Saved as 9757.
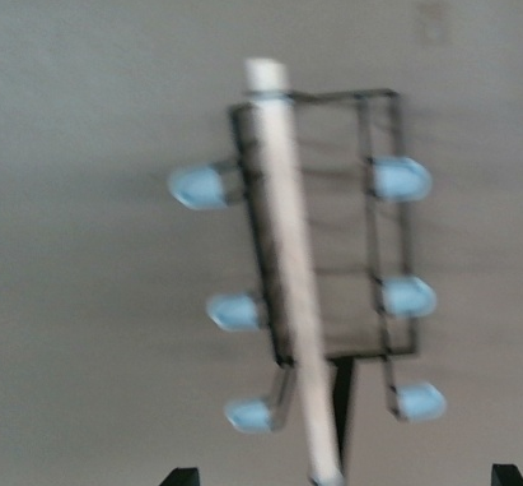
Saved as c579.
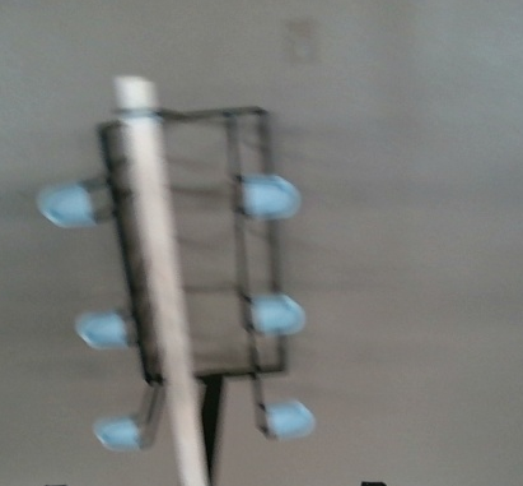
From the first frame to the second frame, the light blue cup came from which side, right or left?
Right.
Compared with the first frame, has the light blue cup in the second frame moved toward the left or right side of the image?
Left.
